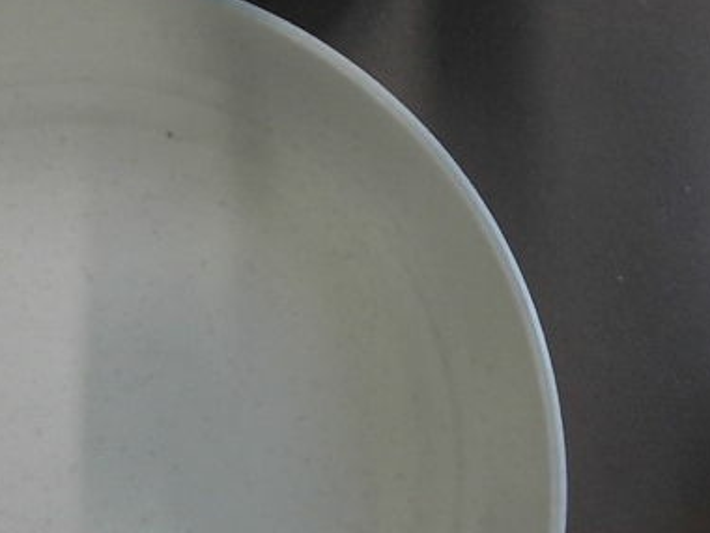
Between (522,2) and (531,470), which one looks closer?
(531,470)

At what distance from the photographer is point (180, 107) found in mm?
188

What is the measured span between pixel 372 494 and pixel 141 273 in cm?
6.8

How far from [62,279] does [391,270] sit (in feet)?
0.229

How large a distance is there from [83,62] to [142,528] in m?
0.098

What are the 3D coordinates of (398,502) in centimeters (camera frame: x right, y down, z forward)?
(0.9, 4.9, 18.3)

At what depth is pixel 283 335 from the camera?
18.7 centimetres

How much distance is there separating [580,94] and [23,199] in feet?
0.404

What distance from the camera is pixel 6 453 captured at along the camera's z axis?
189 mm

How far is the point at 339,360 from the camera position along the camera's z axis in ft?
0.609

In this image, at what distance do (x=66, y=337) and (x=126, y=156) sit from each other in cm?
4.0

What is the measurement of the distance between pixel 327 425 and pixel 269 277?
3.3cm

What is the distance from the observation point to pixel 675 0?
0.616ft

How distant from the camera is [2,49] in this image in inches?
7.48

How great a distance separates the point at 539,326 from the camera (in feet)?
0.552

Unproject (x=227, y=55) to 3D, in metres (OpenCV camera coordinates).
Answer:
(-0.026, -0.043, 0.179)

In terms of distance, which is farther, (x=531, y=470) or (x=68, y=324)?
(x=68, y=324)

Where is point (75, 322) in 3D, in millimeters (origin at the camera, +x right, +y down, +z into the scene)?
(-58, 12, 190)

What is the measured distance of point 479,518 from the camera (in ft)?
0.575

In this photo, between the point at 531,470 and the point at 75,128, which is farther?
the point at 75,128

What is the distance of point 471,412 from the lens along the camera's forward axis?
0.178 meters
